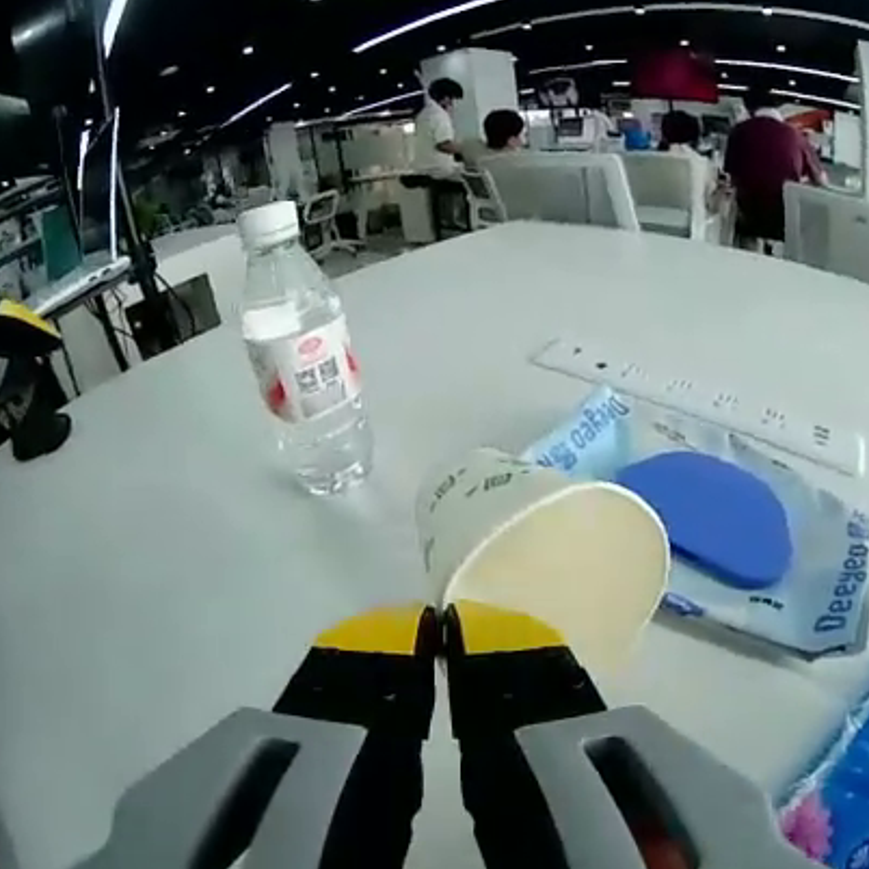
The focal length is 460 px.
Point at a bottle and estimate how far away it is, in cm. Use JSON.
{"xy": [301, 357], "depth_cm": 22.8}
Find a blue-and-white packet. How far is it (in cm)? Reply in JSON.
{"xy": [796, 623], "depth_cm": 14.2}
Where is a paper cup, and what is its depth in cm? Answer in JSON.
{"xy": [547, 543], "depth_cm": 11.6}
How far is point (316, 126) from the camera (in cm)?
487.7
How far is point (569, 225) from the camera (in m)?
0.931
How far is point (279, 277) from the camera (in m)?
0.222
